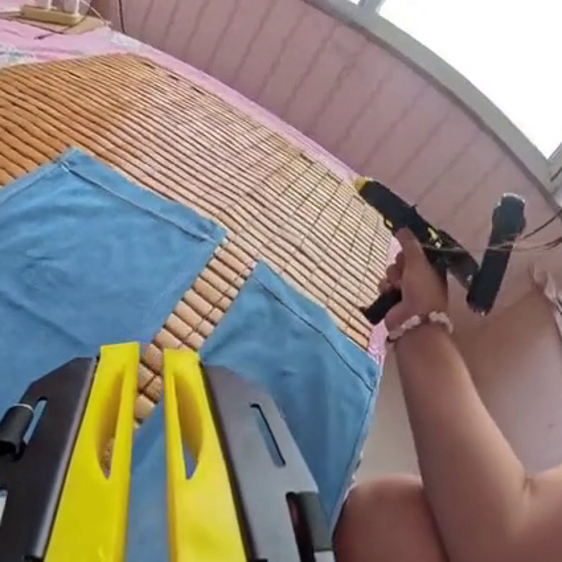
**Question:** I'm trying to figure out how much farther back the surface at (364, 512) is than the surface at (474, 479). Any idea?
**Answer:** 6.7 centimeters

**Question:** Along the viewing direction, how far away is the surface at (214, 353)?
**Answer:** 37.0 centimeters

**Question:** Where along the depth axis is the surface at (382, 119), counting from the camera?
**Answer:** 152.4 centimeters

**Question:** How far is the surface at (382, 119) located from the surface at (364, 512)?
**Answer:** 151.4 centimeters

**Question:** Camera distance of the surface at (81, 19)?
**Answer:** 96.0 centimeters

